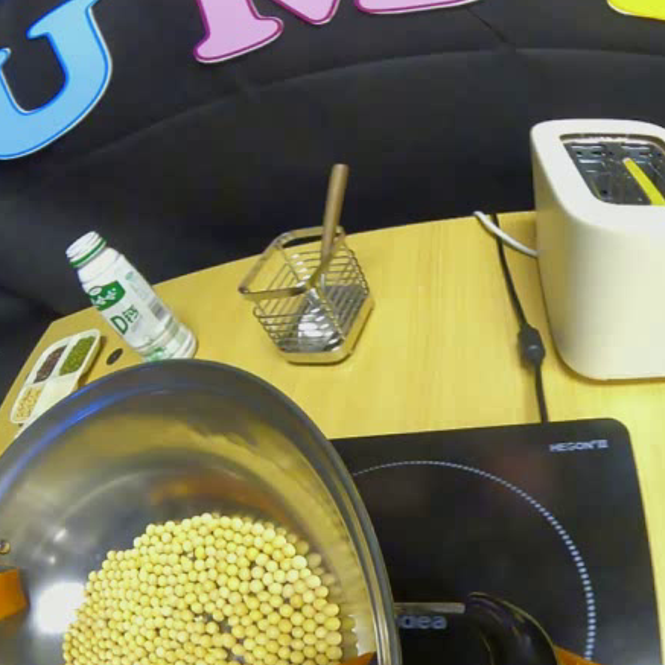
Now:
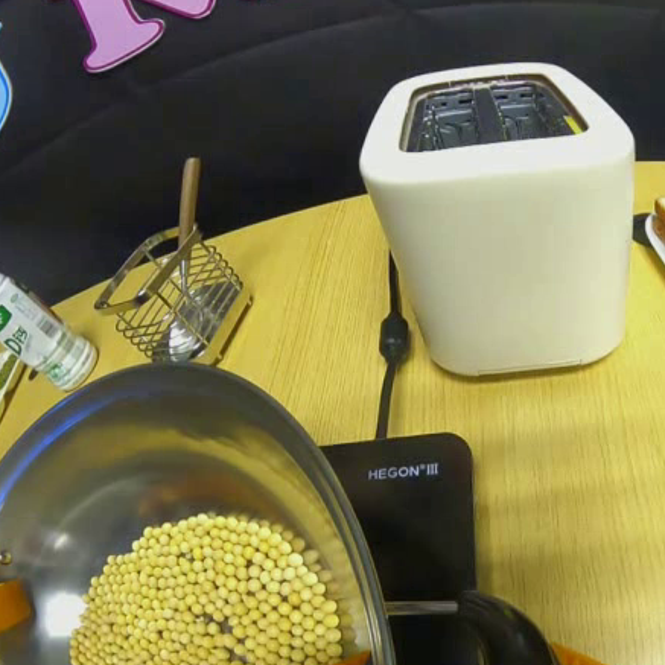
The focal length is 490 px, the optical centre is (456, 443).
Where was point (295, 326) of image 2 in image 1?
[424, 328]
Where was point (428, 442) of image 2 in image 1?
[588, 422]
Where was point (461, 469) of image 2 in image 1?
[617, 443]
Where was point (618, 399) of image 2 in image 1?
out of view
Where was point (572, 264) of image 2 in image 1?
out of view
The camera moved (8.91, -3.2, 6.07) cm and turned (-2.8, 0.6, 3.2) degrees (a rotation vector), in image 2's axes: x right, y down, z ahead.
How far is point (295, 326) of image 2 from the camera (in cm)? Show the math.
Same point in image 1: (424, 328)
Lens distortion: too large to triangulate
Depth by eye ≈ 37.7 cm
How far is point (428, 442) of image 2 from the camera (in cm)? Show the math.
Same point in image 1: (588, 422)
Lens distortion: small
Without the rotation = (588, 422) rotated by (2.8, -0.6, -3.2) degrees = (581, 391)
Parallax in x = 581 − 428 = 153 px
Pixels from centre = 581 − 456 = 125 px
Depth = (focal length × move right − pixels from centre × move ahead) / parallax = (490 × 8.91 − 125 × 6.07) / 153 = (4365.9 − 758.75) / 153 = 3607.15 / 153 = 23.6 cm
